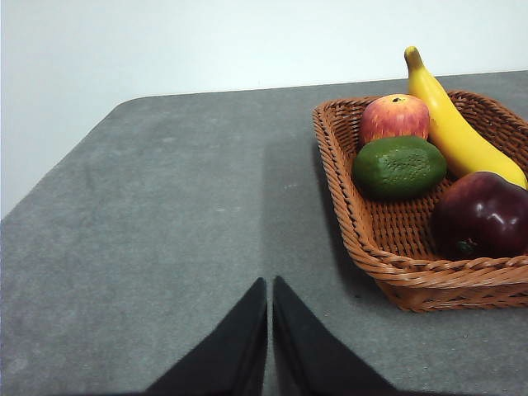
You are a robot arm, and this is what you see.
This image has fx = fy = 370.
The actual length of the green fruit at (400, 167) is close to 0.080 m.
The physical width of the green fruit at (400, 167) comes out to 0.056 m.
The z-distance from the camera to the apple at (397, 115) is 0.363 m.
